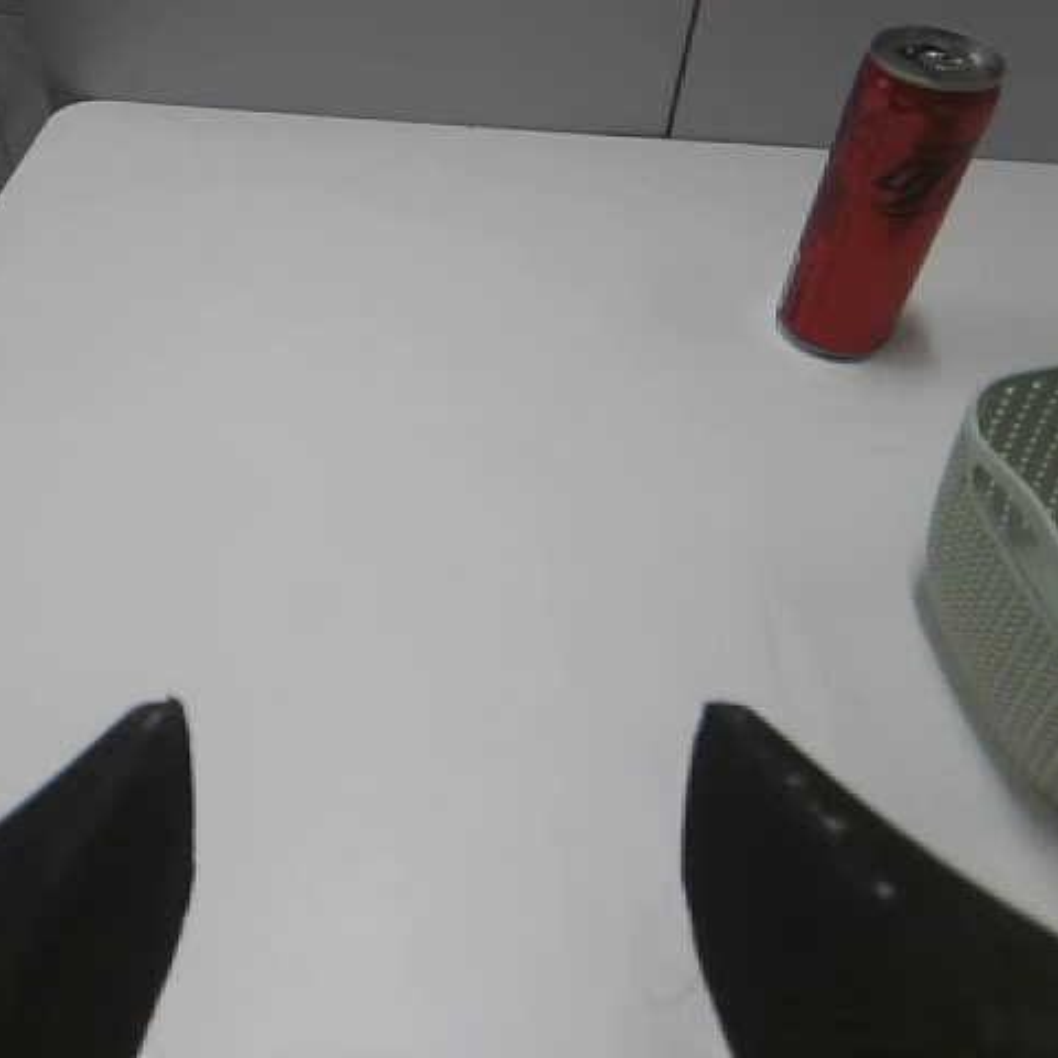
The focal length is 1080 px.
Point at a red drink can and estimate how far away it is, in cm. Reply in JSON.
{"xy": [924, 98], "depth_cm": 43.6}
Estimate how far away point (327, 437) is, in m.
0.496
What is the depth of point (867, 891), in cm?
8.1
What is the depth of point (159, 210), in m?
0.615
